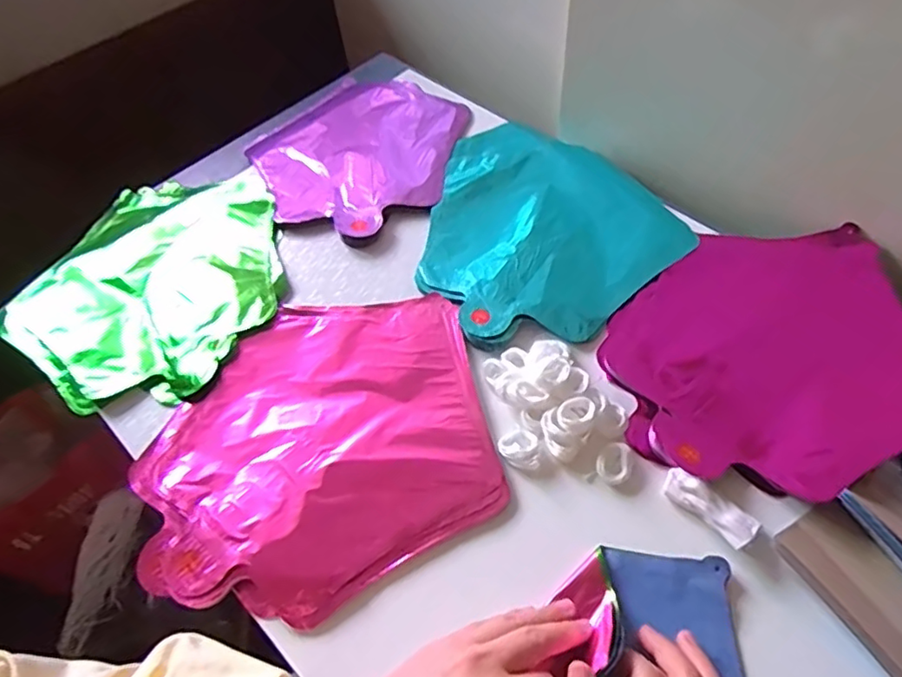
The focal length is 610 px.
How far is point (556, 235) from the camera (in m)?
0.546
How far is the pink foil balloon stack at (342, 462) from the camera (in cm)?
44.0
